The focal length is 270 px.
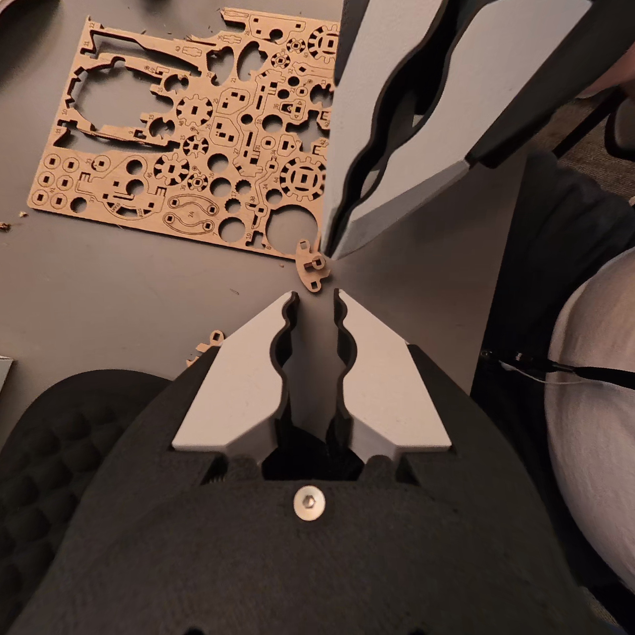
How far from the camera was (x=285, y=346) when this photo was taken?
107mm

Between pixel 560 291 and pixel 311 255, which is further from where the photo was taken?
pixel 560 291

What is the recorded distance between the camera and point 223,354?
9.1 centimetres

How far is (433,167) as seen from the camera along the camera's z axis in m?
0.094

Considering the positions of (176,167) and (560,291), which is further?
(560,291)

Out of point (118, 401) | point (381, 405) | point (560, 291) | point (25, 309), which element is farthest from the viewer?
point (560, 291)

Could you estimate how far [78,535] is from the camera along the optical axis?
0.162 ft

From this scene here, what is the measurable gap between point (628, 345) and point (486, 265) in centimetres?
14.6

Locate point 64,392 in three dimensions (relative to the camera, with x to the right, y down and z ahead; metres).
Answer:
(-0.125, 0.037, 0.133)

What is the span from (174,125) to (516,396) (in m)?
0.376

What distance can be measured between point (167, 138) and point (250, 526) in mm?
207

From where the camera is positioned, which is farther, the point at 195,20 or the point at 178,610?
the point at 195,20

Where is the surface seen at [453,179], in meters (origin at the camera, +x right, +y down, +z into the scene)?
(0.049, -0.050, 0.096)

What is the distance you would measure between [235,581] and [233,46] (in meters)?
0.261

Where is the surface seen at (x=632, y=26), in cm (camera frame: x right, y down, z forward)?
(7.8, -7.2, 6.6)

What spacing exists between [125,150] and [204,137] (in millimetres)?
52

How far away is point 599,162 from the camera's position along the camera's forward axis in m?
0.905

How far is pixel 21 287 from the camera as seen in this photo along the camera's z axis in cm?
15.8

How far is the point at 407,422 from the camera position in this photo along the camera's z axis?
0.069 metres

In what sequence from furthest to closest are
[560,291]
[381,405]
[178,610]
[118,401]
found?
[560,291] → [118,401] → [381,405] → [178,610]

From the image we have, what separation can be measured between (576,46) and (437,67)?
0.043 meters

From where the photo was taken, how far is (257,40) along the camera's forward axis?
176mm

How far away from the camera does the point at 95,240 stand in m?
0.161
